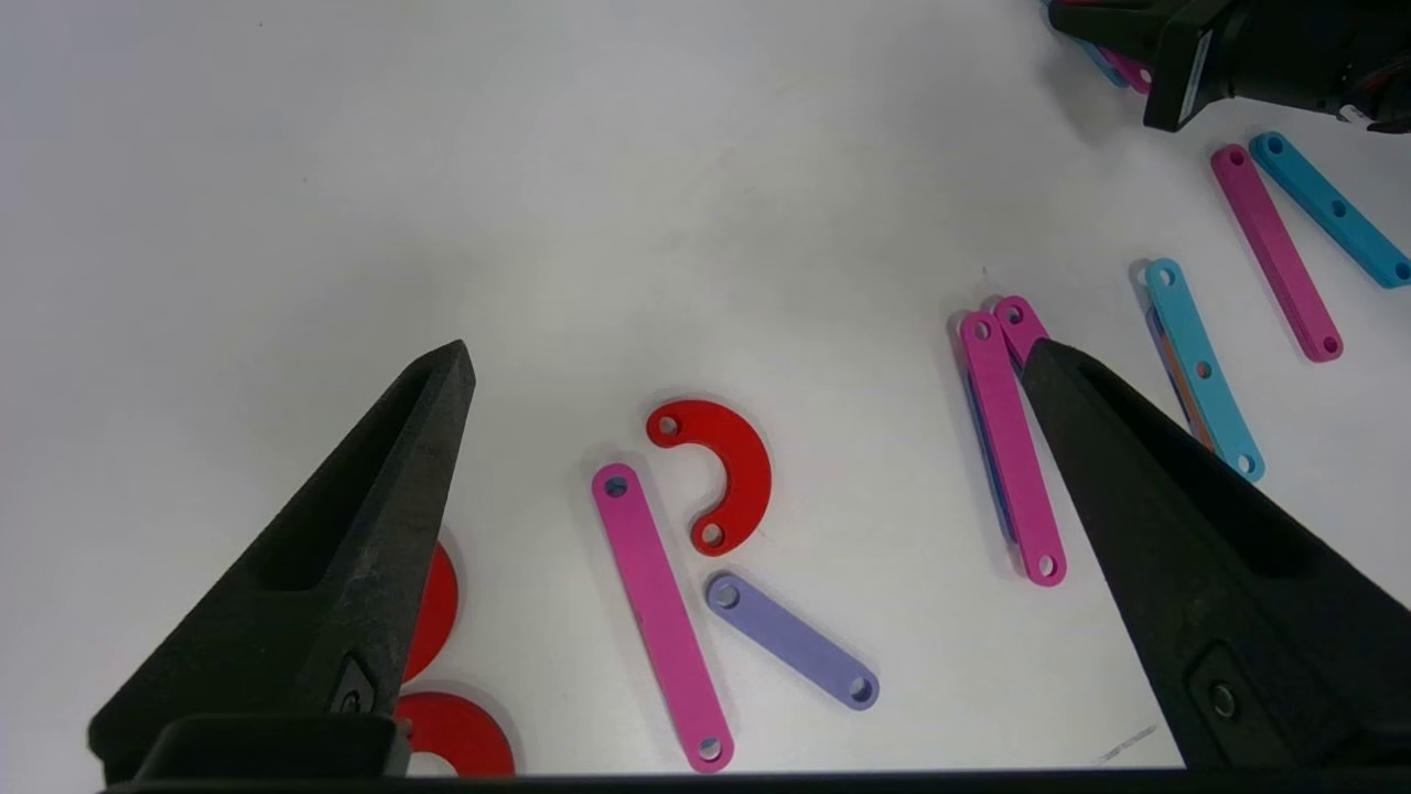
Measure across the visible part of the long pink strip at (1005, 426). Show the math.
Real size ~ 13.0 cm
Opposite edges: (974, 313), (1050, 585)
Size in the image = sqrt((1050 - 974)**2 + (585 - 313)**2) = 282 px
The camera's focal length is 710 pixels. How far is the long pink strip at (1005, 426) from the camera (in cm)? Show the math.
Depth = focal length * real size / size in the image = 710 * 13.0 / 282 = 32.7 cm
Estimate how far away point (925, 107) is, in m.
0.361
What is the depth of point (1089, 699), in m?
0.327
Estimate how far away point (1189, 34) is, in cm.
29.1
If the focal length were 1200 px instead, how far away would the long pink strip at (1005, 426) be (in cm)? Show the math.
Depth = focal length * real size / size in the image = 1200 * 13.0 / 282 = 55.3 cm
